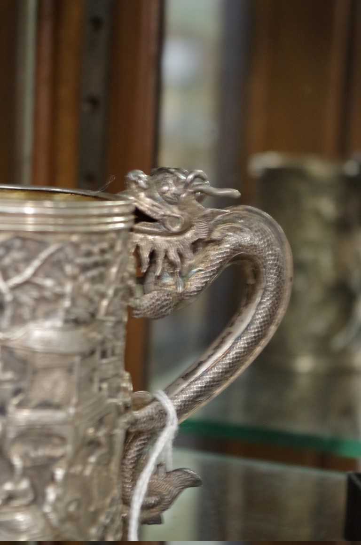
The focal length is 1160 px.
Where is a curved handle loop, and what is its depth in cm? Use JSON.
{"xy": [249, 317], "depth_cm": 30.6}
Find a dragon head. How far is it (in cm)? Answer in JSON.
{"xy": [169, 214], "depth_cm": 29.8}
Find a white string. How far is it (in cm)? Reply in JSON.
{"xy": [152, 462], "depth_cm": 29.5}
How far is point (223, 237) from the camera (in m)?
0.299
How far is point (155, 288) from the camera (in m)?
0.296
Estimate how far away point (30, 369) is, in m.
0.262
